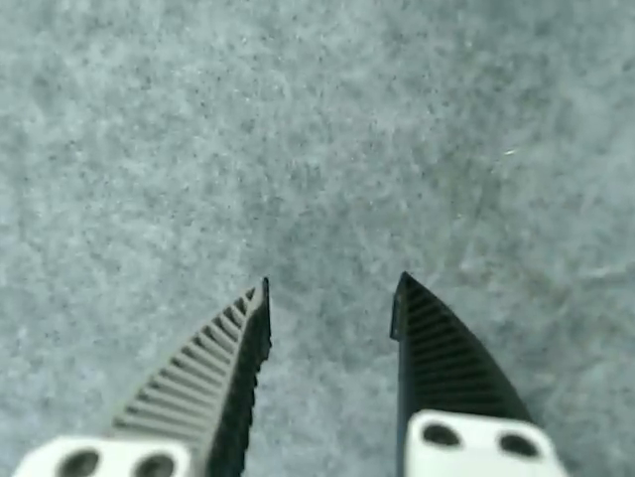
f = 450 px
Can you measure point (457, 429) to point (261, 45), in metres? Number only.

0.102

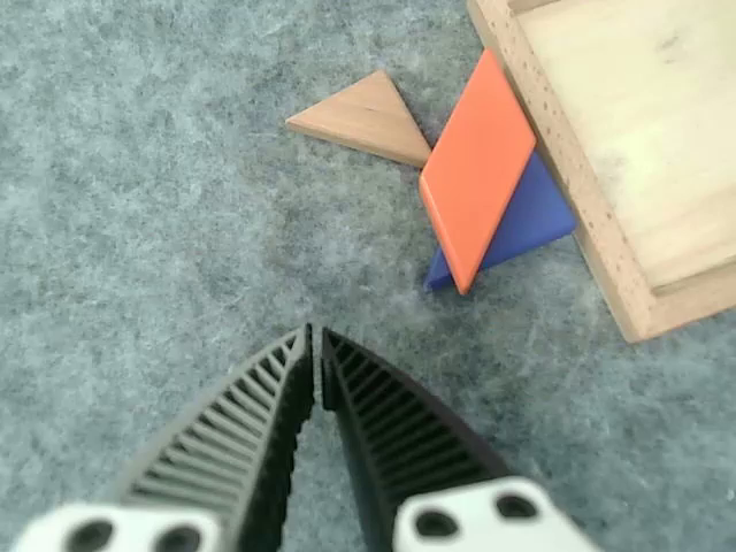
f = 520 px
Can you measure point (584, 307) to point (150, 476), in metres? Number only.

0.113

